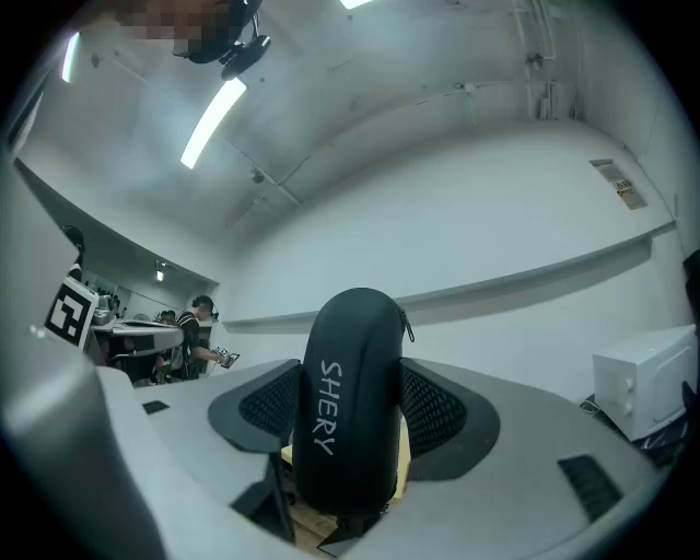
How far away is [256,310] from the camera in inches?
69.95

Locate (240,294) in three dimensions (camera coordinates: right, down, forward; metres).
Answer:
(-1.623, 0.233, 2.196)

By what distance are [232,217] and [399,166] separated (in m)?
2.879

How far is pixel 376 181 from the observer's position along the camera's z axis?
1508 millimetres

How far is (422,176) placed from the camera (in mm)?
1221

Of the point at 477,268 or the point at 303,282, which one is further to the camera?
the point at 303,282

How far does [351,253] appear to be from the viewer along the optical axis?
4.287 feet

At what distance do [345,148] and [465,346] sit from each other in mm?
2048

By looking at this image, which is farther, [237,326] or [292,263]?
[237,326]

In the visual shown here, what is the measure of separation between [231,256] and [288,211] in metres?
1.482

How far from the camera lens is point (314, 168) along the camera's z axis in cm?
172.8

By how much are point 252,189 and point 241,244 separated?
125.5 centimetres

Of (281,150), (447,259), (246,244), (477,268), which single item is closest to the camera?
(477,268)

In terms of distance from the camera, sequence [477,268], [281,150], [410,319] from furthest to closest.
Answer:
[281,150] → [410,319] → [477,268]

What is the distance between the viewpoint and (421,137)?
1329mm

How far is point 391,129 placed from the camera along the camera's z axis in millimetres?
1295

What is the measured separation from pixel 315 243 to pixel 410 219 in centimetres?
93.1

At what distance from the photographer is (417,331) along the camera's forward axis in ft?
3.197

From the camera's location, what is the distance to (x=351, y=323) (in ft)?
0.305

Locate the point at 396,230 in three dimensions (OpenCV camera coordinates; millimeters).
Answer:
(344, -358, 1161)

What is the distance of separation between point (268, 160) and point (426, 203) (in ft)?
6.545

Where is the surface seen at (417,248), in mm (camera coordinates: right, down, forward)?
(439, -196, 1019)

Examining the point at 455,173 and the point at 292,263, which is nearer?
the point at 455,173
